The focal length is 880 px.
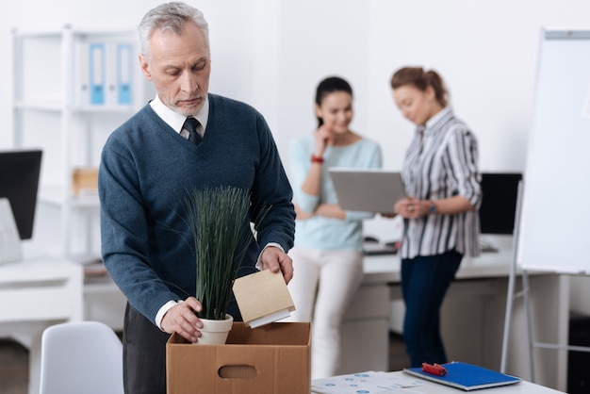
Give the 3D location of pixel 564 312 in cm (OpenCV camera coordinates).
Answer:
(131, 56, 431)

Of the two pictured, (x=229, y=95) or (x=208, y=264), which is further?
(x=229, y=95)

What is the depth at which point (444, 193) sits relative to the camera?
376 centimetres

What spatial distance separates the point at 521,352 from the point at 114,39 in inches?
118

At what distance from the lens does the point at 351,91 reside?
3.90 meters

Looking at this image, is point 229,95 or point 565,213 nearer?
point 565,213

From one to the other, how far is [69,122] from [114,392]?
263 centimetres

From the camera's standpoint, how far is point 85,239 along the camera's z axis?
5.43 m

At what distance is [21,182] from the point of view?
12.2 feet

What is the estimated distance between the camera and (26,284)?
12.6 ft

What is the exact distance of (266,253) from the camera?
186 cm

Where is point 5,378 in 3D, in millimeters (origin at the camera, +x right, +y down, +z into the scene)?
(-1546, 968, 4711)

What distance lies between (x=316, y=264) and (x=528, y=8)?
75.4 inches

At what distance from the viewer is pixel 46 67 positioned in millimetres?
5379

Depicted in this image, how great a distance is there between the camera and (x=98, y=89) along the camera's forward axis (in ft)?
16.0

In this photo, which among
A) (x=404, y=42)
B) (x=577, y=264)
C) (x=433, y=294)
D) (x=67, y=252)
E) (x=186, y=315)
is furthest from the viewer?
(x=404, y=42)

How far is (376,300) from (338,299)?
1.09ft

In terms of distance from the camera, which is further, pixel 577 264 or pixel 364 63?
pixel 364 63

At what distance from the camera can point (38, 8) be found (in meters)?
5.32

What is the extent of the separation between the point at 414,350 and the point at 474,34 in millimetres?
2138

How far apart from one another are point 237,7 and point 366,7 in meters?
0.89

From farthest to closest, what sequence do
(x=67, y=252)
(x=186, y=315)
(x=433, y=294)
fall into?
1. (x=67, y=252)
2. (x=433, y=294)
3. (x=186, y=315)

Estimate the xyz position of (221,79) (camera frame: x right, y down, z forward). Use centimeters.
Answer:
(-48, -76, 575)
